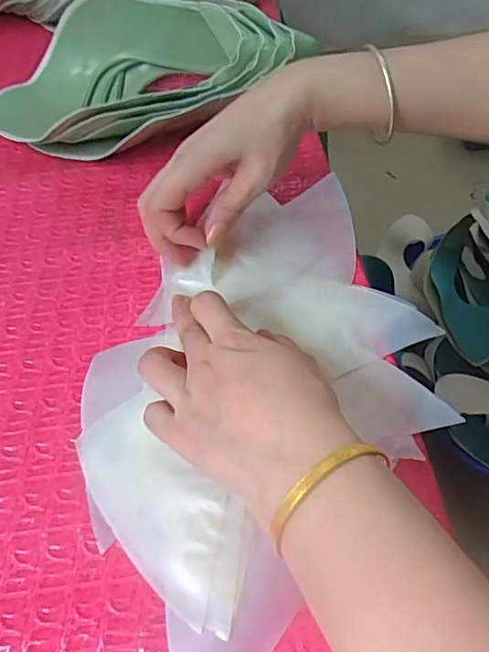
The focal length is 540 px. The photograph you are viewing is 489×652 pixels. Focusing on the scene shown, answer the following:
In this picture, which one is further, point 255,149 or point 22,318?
point 22,318

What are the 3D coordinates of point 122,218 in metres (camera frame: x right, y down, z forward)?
(-0.088, -0.079, 0.398)

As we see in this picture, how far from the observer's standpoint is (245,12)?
406 millimetres

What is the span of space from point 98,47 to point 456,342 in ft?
2.292

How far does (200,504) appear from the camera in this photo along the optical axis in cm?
26.8

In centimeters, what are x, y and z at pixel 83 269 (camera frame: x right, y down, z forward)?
(-10.7, -3.9, 37.3)

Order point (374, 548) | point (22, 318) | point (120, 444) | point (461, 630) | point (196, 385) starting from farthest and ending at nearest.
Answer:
point (22, 318), point (120, 444), point (196, 385), point (374, 548), point (461, 630)

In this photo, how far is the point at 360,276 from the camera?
1.123 ft

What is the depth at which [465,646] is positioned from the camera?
141 mm

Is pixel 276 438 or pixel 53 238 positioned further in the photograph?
pixel 53 238

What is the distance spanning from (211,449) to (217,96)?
10.21 inches

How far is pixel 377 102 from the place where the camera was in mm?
310

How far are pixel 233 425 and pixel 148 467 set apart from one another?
7.2 cm

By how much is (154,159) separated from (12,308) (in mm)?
154

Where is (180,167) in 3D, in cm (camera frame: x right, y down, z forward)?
(-3.5, -8.9, 30.5)

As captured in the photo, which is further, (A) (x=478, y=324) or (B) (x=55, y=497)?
(A) (x=478, y=324)

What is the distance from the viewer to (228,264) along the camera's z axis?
1.156ft

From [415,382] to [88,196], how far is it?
0.275 metres

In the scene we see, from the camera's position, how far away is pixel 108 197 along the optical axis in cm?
41.2

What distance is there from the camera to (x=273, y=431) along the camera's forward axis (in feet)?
0.707

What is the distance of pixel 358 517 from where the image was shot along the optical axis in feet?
0.568

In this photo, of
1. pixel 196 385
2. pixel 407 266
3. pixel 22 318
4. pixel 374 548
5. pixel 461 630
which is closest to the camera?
pixel 461 630

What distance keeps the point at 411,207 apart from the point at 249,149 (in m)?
0.950
